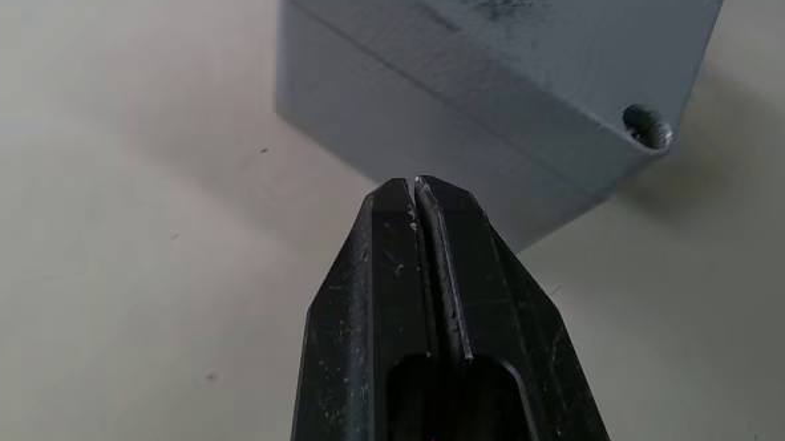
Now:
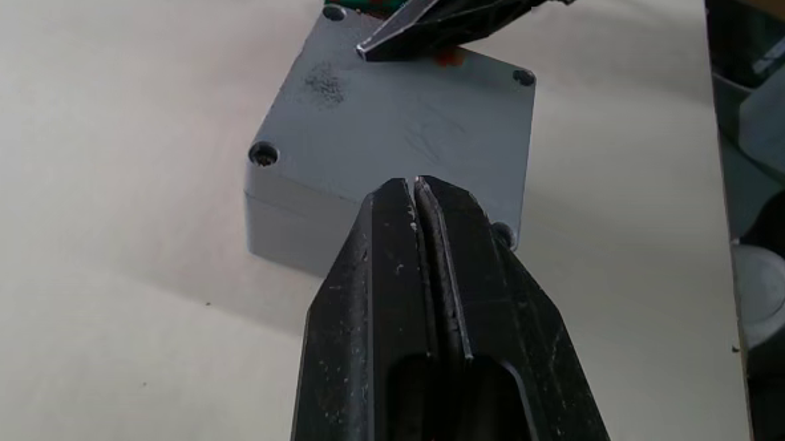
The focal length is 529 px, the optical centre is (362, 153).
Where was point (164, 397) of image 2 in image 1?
[199, 251]
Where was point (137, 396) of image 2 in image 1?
[165, 245]
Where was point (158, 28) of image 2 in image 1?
out of view
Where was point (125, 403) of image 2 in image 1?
[149, 250]
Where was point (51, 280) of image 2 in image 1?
[66, 91]
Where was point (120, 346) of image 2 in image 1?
[147, 181]
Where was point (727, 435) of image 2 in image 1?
out of view
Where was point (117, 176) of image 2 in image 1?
out of view
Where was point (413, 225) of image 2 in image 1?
on the gripper
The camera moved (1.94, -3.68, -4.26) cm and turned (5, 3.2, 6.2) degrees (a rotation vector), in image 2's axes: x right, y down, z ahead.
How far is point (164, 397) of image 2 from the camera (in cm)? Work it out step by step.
Same point in image 1: (199, 251)
Lens distortion: small
With the camera's turn undone = (199, 251) rotated by (-5, -3.2, -6.2) degrees = (177, 321)
Parallax in y = 321 - 397 = -76 px
Pixels from centre = 321 - 153 = 168 px
Depth = (focal length * move down - pixels from centre * move ahead) / parallax = (529 * (-3.68) - 168 * (-4.26)) / (-76) = (-1946.72 - (-715.68)) / (-76) = -1231.04 / (-76) = 16.2 cm
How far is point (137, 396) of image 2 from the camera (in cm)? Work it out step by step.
Same point in image 1: (165, 245)
Lens distortion: small
With the camera's turn undone = (165, 245) rotated by (-5, -3.2, -6.2) degrees = (140, 320)
Parallax in y = 320 - 396 = -76 px
Pixels from centre = 320 - 153 = 167 px
Depth = (focal length * move down - pixels from centre * move ahead) / parallax = (529 * (-3.68) - 167 * (-4.26)) / (-76) = (-1946.72 - (-711.42)) / (-76) = -1235.3 / (-76) = 16.3 cm
